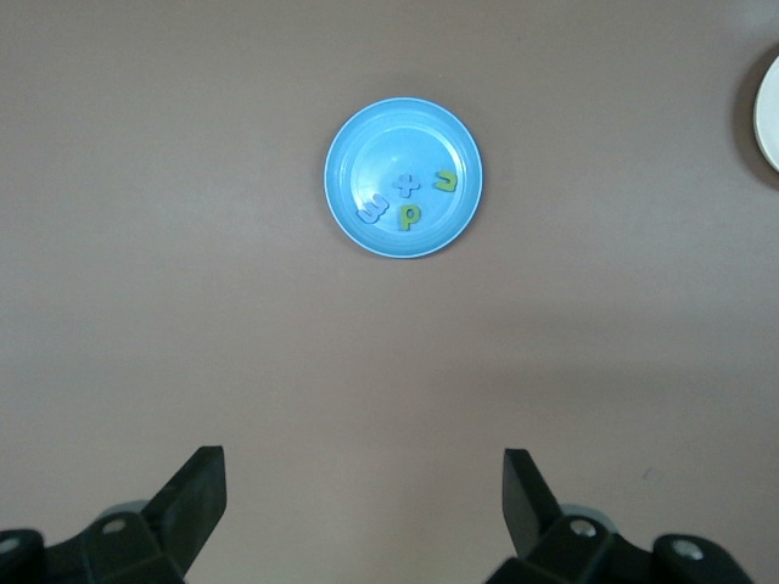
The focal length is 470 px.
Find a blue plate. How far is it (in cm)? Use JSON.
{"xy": [404, 161], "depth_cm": 61.0}
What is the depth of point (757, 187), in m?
0.604
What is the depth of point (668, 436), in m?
0.636
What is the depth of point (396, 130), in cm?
60.5
